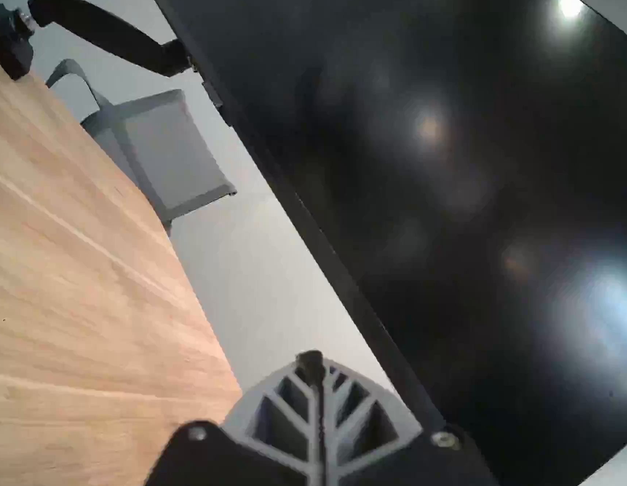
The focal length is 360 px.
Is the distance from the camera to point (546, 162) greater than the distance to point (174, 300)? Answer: No.
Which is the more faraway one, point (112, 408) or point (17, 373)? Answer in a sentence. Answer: Between point (112, 408) and point (17, 373), the object deeper in the scene is point (112, 408).
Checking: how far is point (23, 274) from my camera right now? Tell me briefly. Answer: The scene depth at point (23, 274) is 25.9 centimetres.
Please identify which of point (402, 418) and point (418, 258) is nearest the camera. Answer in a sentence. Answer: Comparing point (402, 418) and point (418, 258), the smaller distance from the camera belongs to point (402, 418).
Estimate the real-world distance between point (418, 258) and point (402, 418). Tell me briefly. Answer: As the crow flies, point (418, 258) to point (402, 418) is 15.9 centimetres.
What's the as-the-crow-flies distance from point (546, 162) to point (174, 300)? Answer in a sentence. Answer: In the real scene, point (546, 162) and point (174, 300) are separated by 56.9 centimetres, point to point.
